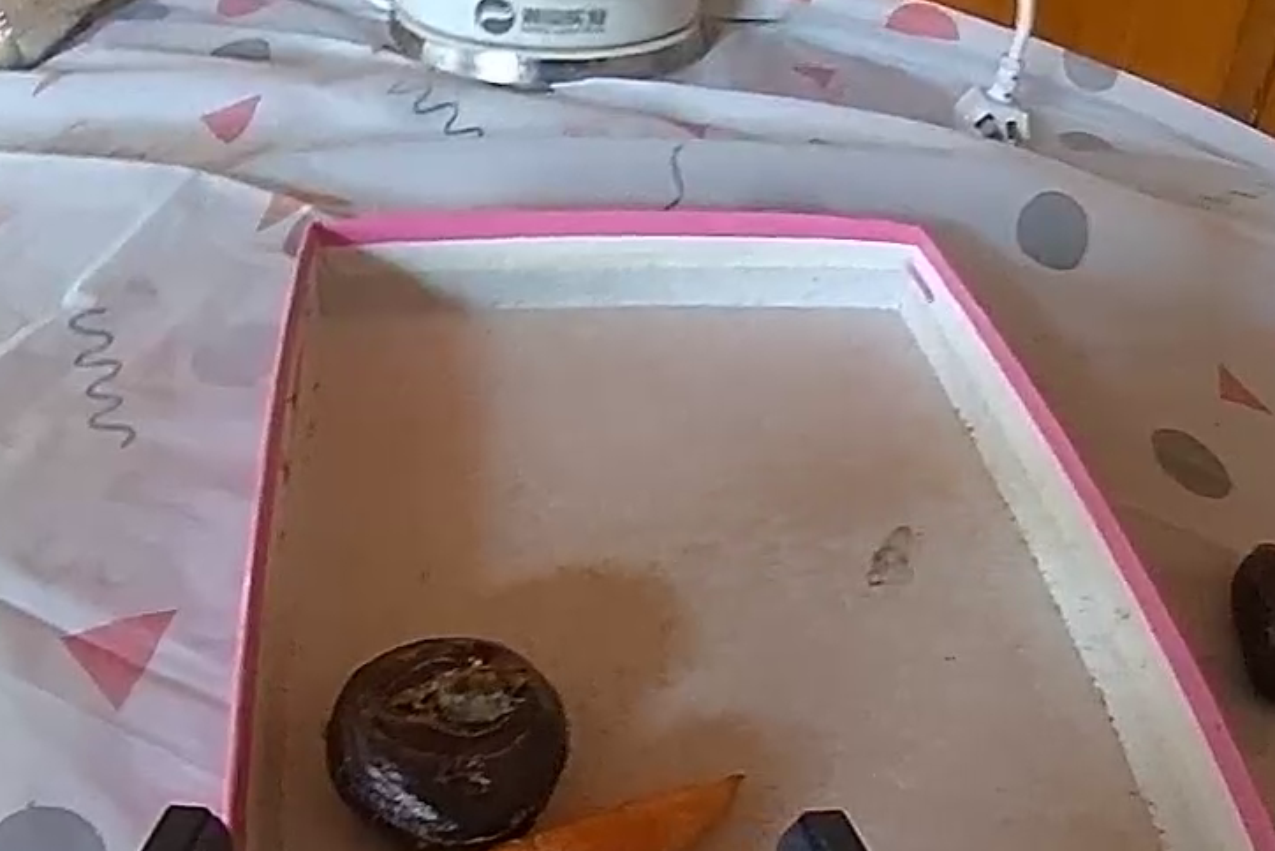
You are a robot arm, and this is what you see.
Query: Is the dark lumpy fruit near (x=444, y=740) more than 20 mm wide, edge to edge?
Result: yes
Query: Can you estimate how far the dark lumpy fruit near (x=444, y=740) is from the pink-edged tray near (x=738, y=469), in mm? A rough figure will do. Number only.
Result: 120
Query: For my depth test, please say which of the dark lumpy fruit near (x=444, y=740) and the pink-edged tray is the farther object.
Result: pink-edged tray
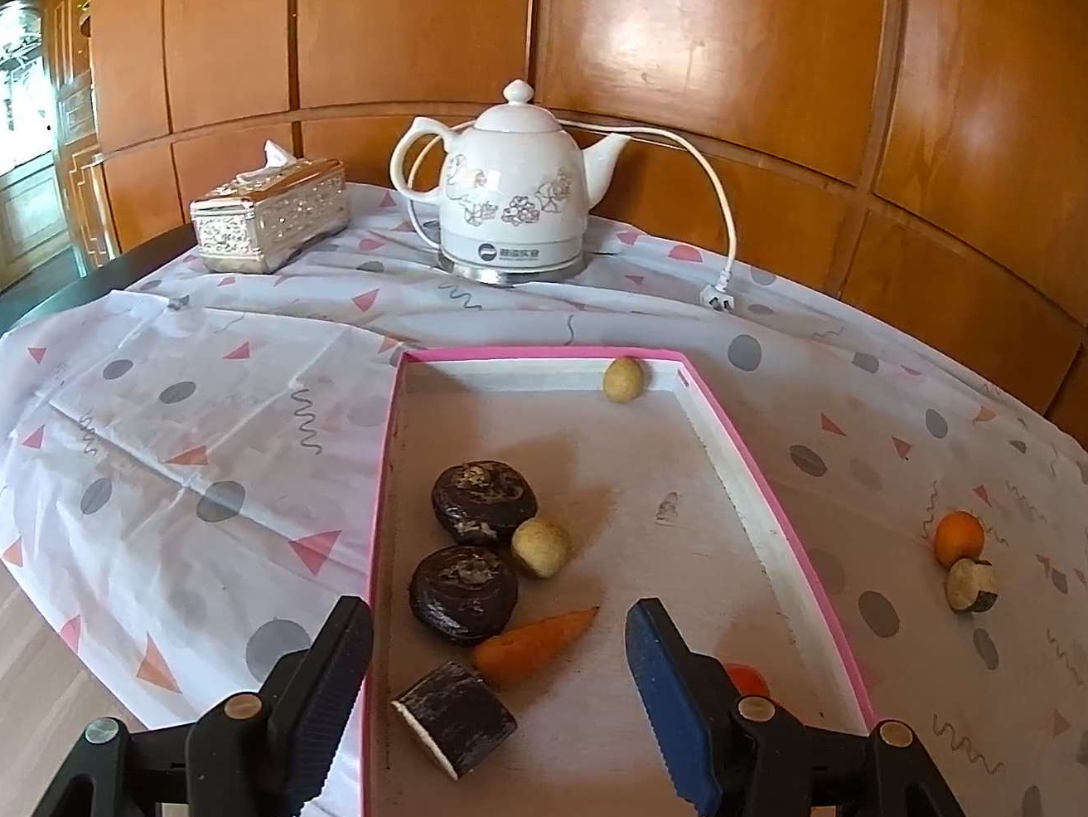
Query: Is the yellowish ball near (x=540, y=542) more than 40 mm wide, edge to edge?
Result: no
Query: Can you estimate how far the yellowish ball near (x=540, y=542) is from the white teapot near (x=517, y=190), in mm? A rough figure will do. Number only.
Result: 332
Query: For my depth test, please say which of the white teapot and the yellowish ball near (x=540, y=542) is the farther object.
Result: white teapot
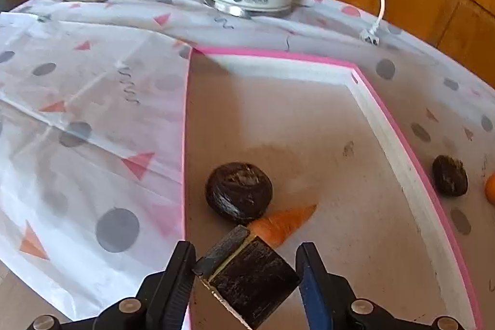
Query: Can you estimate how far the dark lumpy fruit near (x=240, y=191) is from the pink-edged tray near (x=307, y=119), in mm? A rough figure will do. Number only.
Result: 126
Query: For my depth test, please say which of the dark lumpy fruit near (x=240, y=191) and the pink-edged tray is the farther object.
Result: pink-edged tray
